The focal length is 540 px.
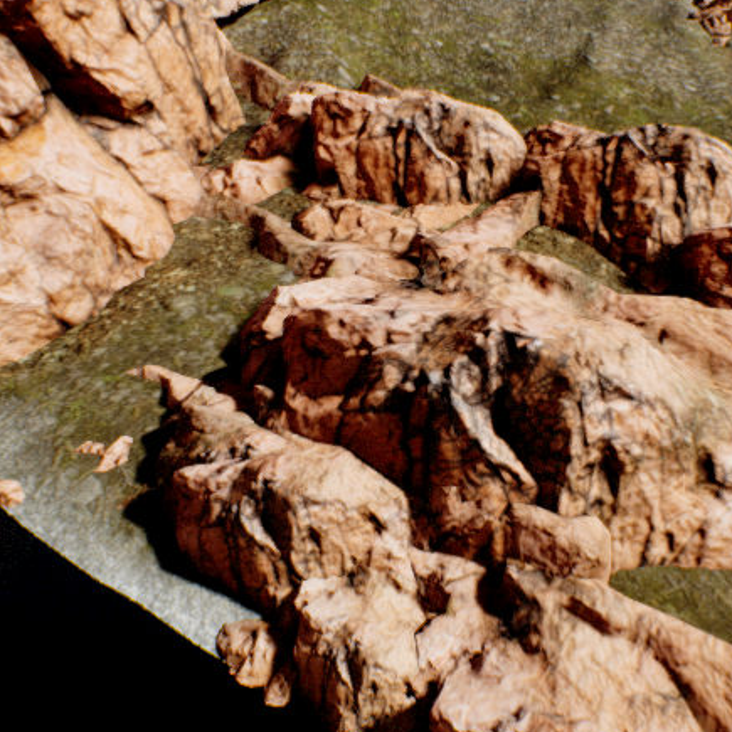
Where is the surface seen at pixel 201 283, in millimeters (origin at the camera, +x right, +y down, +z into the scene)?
(-9875, -5187, 33971)

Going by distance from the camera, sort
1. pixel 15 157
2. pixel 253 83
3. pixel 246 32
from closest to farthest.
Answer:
pixel 15 157 < pixel 253 83 < pixel 246 32

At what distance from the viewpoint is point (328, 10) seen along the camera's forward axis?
202 ft

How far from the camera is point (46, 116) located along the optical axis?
34786 millimetres

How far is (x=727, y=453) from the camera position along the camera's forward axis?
2071 cm

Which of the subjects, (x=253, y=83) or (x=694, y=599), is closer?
(x=694, y=599)

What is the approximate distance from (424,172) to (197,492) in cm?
2867

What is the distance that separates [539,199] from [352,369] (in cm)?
2435

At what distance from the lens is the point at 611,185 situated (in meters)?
35.8

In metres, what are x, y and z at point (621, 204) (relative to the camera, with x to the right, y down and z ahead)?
(17.92, -11.36, 35.09)

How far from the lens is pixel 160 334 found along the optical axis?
100 ft

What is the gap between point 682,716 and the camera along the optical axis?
49.8 ft

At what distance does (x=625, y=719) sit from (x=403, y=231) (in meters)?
29.4

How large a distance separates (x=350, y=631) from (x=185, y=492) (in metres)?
8.17

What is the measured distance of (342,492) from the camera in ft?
64.7

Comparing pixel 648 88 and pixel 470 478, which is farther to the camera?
pixel 648 88

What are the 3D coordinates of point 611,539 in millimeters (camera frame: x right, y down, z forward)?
(9129, 6354, 19519)

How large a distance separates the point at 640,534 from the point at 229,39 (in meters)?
61.6

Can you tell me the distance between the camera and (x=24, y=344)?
97.8 feet

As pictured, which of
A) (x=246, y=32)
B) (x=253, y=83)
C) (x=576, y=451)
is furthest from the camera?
(x=246, y=32)

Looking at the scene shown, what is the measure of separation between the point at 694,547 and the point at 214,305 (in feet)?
87.7

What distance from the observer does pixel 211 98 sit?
45.0m

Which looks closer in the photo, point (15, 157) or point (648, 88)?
point (15, 157)
